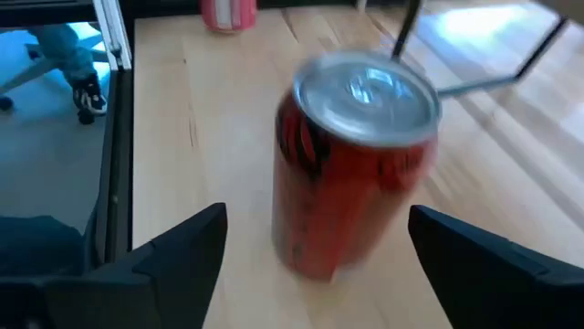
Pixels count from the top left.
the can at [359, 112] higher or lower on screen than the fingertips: Higher.
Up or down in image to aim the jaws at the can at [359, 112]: Up.
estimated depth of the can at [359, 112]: 10.1 centimetres.
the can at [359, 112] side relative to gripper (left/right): Right.
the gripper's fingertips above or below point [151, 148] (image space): Below.
